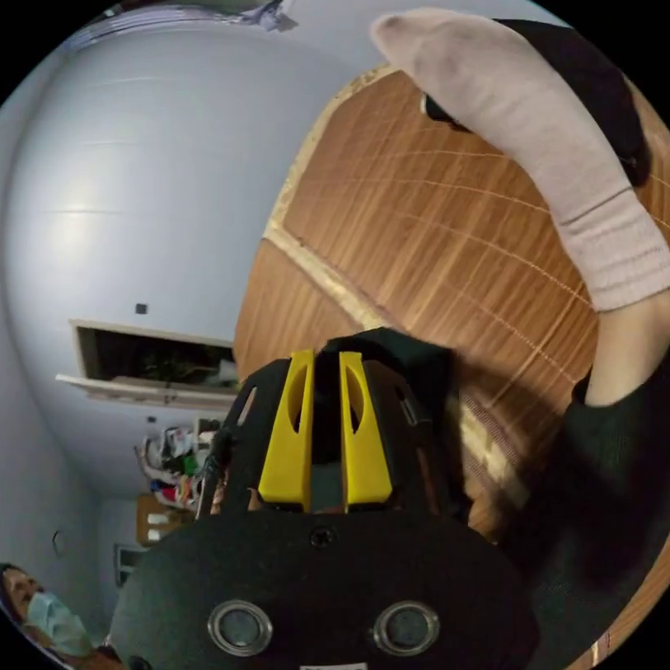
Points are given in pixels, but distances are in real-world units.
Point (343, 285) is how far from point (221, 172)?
approximately 1.797 meters

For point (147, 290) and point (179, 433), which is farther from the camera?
point (179, 433)

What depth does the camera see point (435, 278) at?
approximately 0.333 meters

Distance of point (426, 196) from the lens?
approximately 0.368 meters

